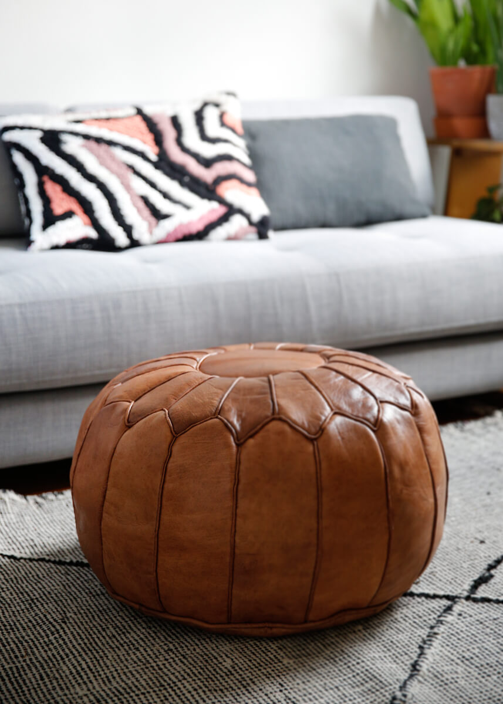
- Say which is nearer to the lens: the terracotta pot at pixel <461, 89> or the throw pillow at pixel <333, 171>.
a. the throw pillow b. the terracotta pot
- a.
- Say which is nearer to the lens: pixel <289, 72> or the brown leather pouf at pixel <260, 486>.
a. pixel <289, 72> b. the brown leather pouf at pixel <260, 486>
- b.
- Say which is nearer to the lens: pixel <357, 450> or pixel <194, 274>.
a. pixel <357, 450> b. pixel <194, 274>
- a.
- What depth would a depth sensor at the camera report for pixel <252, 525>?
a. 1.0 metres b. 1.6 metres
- b.
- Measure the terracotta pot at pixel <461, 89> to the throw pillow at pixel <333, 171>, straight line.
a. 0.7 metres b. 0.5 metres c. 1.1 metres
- a.
